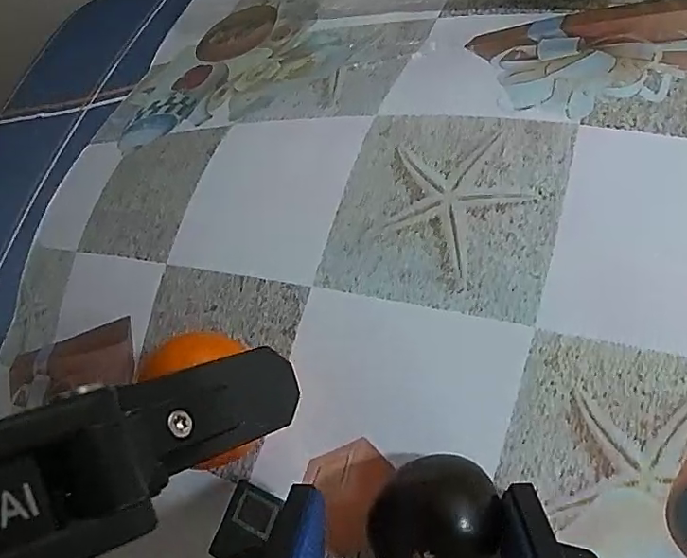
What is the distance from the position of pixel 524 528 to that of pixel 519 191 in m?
0.091

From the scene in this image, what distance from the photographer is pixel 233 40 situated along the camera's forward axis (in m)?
0.273

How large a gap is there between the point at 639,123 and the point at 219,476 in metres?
0.156

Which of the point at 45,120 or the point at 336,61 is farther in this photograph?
the point at 45,120

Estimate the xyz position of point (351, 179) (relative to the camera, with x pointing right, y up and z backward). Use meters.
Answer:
(0.002, 0.031, -0.180)

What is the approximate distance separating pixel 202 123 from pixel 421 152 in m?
0.110

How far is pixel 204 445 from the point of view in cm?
10.9

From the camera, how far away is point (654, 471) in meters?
0.105

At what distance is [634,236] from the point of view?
0.426ft

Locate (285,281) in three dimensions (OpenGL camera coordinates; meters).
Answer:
(-0.018, -0.001, -0.175)

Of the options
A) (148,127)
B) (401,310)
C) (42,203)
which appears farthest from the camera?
(42,203)

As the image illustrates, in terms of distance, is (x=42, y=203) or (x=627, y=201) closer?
(x=627, y=201)

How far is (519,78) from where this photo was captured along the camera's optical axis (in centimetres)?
17.0

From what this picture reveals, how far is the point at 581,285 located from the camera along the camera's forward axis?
0.132m

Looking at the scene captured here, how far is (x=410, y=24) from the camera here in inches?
8.39

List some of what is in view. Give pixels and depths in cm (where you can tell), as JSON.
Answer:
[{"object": "orange", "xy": [183, 356]}, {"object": "plum", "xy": [433, 531], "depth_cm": 10.5}]

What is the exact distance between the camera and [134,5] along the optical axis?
39.2 cm

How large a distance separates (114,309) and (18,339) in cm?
7.9
